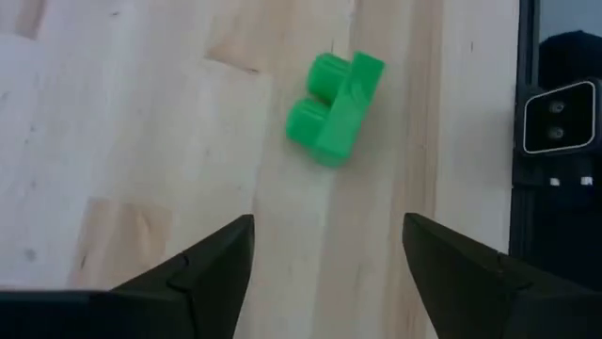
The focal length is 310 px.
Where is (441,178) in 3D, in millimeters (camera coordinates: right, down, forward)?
(97, 4, 213)

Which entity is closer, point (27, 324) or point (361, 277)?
point (27, 324)

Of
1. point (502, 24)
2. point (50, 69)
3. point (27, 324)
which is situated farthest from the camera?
point (502, 24)

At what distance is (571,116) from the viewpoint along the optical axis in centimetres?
19.2

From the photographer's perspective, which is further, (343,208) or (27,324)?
(343,208)

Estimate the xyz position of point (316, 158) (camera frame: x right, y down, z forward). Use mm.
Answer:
(8, -8, 182)

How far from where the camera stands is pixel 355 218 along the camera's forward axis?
0.20 metres

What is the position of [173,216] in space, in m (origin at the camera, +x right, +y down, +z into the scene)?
(-0.073, 0.025, 0.171)

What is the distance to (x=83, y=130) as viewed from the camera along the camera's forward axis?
0.17 m

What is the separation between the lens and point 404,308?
19.6cm

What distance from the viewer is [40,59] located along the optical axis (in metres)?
0.17

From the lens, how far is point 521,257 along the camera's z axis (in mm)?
219

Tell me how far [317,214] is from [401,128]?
84 millimetres

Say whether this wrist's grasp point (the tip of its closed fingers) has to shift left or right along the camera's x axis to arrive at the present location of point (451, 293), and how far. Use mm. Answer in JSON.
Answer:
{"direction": "right", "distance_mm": 28}

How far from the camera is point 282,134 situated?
0.19m

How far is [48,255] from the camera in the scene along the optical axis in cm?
15.6

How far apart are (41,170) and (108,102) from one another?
0.05 meters

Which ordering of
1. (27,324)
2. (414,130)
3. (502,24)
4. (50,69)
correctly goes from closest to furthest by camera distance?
1. (27,324)
2. (50,69)
3. (414,130)
4. (502,24)

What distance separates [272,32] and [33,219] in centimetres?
17.1

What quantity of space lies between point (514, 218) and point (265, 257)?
0.18 meters

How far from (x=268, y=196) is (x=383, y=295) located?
9.7 centimetres

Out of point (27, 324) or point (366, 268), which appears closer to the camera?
point (27, 324)

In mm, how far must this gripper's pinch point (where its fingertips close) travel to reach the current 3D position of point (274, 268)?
85

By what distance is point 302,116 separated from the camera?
170 millimetres

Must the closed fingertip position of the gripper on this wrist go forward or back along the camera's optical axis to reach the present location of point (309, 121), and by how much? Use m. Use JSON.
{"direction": "forward", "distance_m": 0.060}

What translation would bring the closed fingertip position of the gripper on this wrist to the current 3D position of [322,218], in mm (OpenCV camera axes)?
(1, 10, 81)

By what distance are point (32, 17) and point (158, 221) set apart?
0.13m
